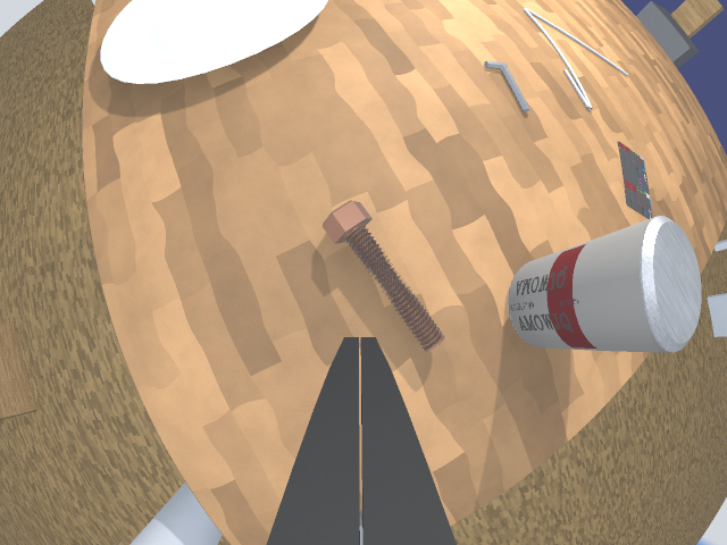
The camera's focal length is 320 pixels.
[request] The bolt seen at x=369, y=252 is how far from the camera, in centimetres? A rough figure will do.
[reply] approximately 19cm
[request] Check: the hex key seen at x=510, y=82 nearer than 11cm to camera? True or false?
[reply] false
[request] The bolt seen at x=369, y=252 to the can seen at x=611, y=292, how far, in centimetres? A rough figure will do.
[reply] approximately 13cm
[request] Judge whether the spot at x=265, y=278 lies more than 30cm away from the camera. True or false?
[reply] false
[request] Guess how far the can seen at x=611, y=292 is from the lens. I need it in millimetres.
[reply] approximately 114mm
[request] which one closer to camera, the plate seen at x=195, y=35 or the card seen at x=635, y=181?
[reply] the plate
